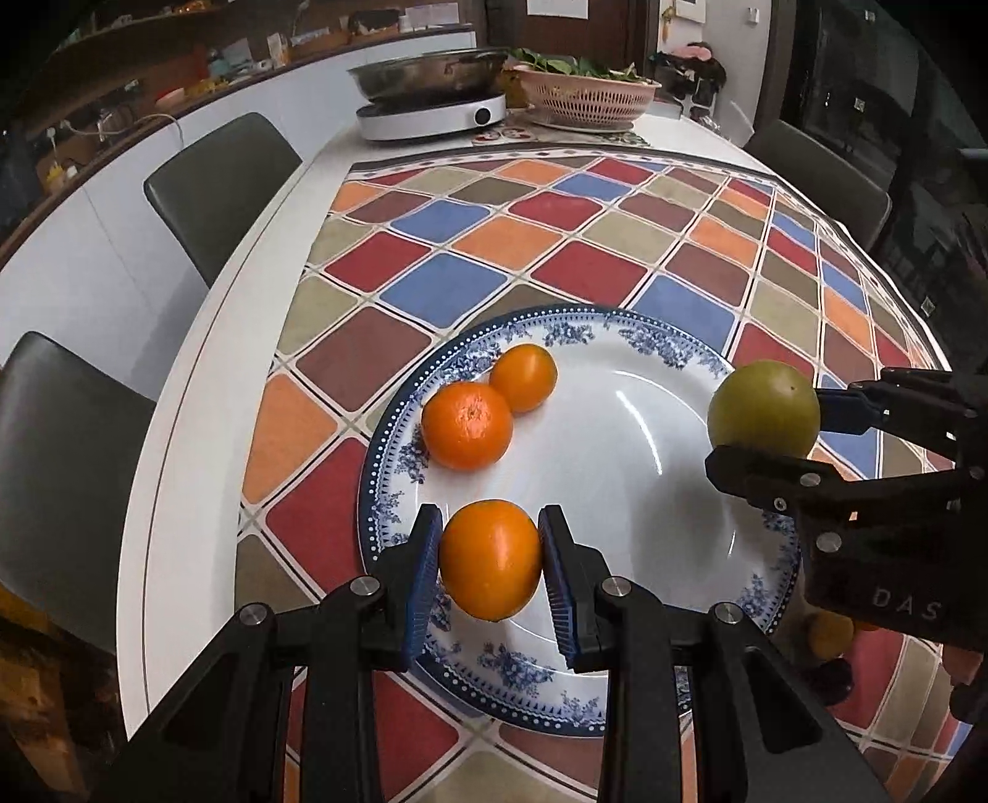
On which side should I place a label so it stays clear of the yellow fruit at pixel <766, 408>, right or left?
left
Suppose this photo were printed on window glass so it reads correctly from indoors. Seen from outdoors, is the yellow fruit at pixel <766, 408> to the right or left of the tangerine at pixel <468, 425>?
left
